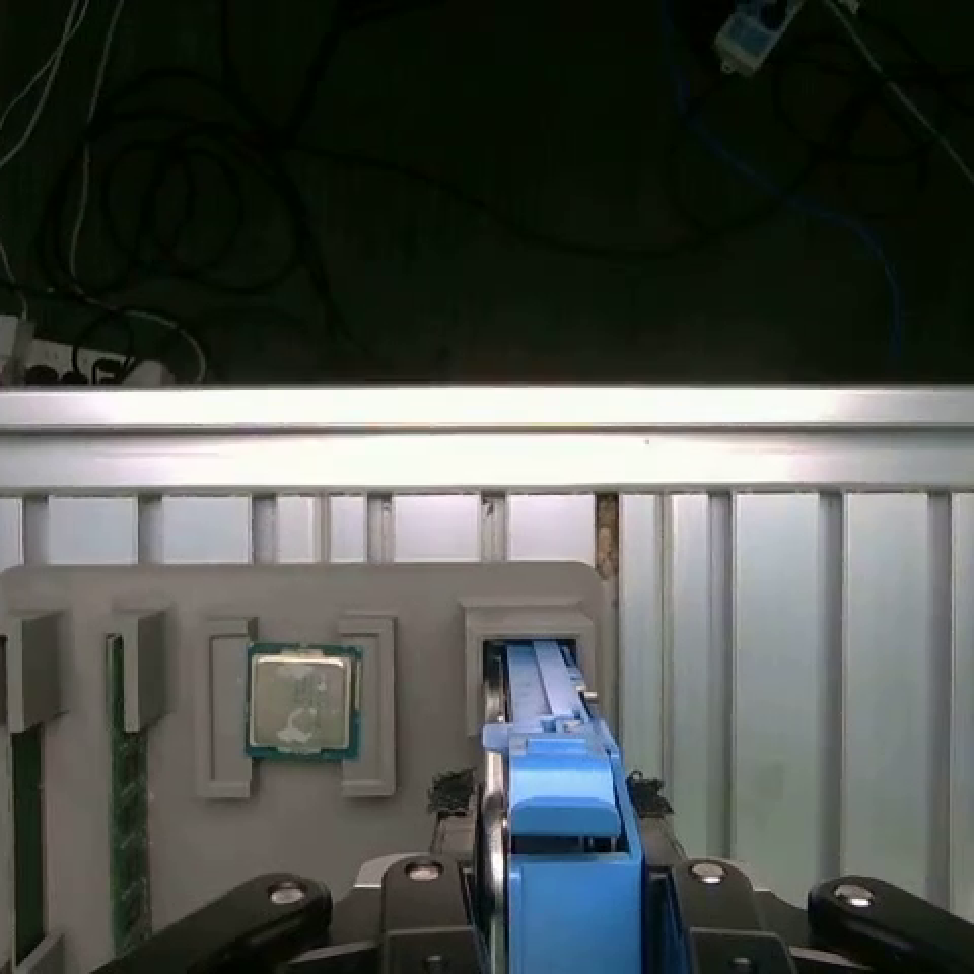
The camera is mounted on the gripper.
Looking at the chip located at column 303, row 703, how wide is it?
(a) 36 millimetres
(b) 24 millimetres
(c) 16 millimetres
a
need distance the grey holder located at column 416, row 611 to the disk located at column 561, row 863
(a) 156 millimetres
(b) 239 millimetres
a
What depth would a depth sensor at the camera report for the chip located at column 303, row 703?
(a) 2297 millimetres
(b) 1107 millimetres
(c) 534 millimetres
(d) 257 millimetres
d
